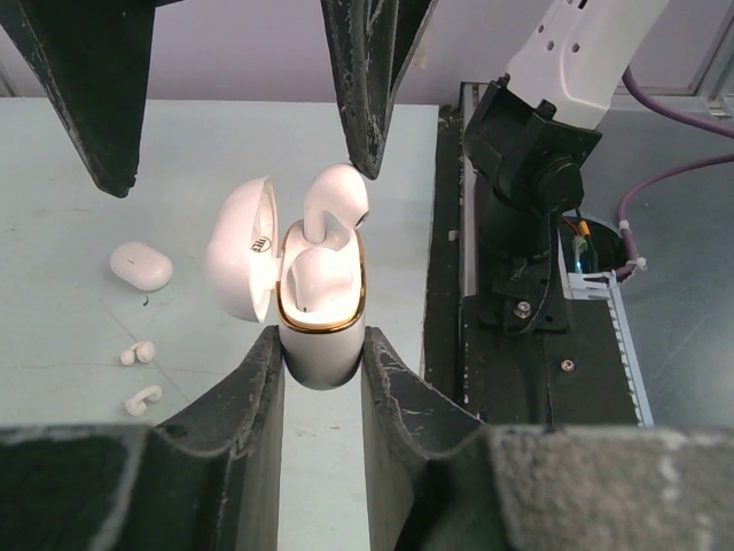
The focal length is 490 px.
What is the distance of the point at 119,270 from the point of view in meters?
0.444

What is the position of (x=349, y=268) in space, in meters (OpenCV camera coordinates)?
(-0.005, -0.002, 0.124)

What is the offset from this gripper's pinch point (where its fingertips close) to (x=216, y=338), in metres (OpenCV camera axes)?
(-0.116, 0.035, 0.262)

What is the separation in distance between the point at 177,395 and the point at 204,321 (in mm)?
72

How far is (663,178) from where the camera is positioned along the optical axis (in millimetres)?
533

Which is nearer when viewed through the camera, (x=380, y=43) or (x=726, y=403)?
(x=380, y=43)

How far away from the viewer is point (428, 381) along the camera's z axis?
1.276 feet

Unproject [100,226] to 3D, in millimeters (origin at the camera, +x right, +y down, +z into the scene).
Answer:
(-287, -52, 511)

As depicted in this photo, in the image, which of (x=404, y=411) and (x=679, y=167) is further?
(x=679, y=167)

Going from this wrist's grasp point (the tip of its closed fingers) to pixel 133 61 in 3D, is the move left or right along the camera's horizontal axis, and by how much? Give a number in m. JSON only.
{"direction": "left", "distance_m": 0.074}

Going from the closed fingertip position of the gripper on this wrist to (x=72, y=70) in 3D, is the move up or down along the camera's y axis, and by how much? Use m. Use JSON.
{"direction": "up", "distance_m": 0.083}

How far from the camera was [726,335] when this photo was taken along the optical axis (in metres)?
0.400

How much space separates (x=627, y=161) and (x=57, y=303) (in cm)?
60.4

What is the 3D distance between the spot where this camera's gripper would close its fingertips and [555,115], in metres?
0.265

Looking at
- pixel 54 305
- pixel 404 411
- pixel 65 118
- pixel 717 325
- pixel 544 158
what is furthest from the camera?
pixel 54 305

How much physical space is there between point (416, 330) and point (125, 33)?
11.95 inches

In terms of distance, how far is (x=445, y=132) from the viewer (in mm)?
617

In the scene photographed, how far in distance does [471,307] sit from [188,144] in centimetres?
41.6

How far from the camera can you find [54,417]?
363 mm

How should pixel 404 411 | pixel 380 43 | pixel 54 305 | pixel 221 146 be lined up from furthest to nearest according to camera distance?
pixel 221 146
pixel 54 305
pixel 380 43
pixel 404 411

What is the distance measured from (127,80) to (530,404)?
0.323 meters

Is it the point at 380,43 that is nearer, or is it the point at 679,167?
the point at 380,43

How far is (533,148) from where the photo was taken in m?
0.346

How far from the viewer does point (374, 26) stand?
12.1cm

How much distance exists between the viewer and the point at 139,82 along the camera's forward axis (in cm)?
17.7

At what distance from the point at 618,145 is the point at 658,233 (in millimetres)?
149

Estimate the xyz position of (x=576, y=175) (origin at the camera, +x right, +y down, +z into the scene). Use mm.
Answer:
(148, -71, 360)
